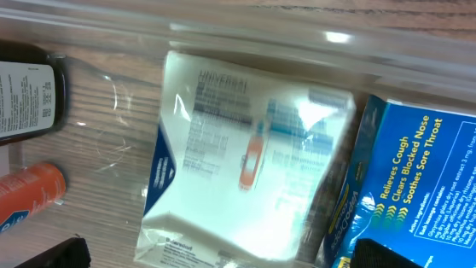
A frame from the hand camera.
[request] what correction lines the end effector up with the dark bottle? horizontal and vertical
I need it in mm.
[reply] 99 mm to the left; 49 mm up
[request] Robot, is the blue box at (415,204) under 50 mm from your finger tips?
[reply] No
[request] Looking at this photo, what's the depth of the dark bottle in mm?
[reply] About 128 mm
